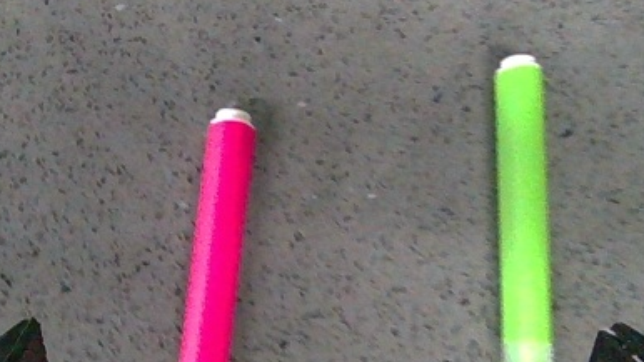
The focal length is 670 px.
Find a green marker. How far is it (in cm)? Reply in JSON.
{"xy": [516, 84], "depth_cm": 22.0}
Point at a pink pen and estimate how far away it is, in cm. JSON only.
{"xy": [231, 134], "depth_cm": 21.8}
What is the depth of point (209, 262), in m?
0.209
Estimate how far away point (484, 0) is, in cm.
24.1
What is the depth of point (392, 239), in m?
0.222
